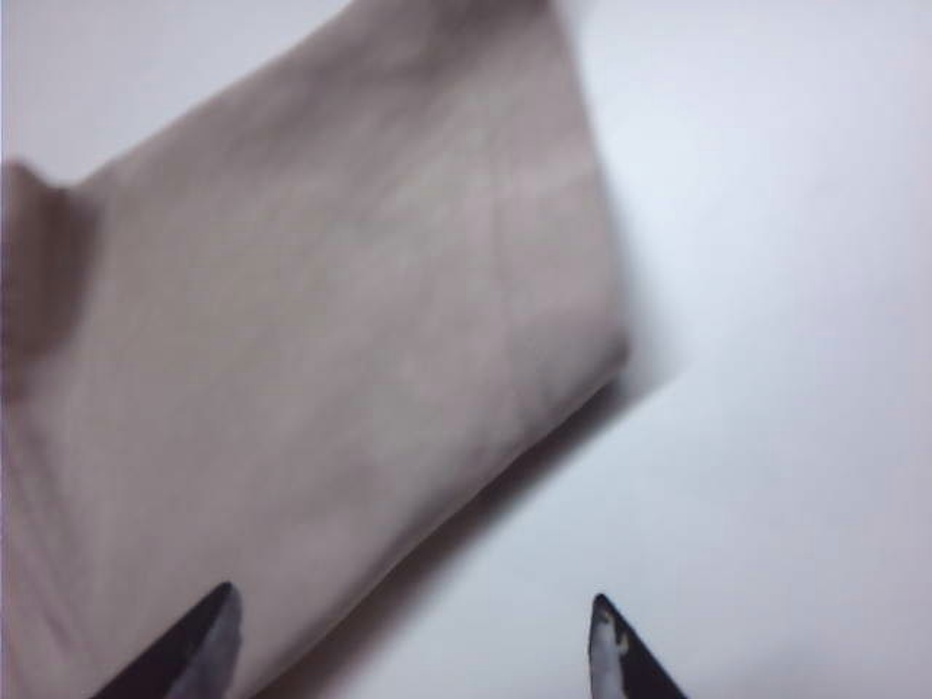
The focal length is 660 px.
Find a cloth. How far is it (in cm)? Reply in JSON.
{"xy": [299, 321], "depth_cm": 19.3}
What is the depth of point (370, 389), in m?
0.178
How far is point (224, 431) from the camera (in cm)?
19.8
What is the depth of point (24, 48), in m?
0.294
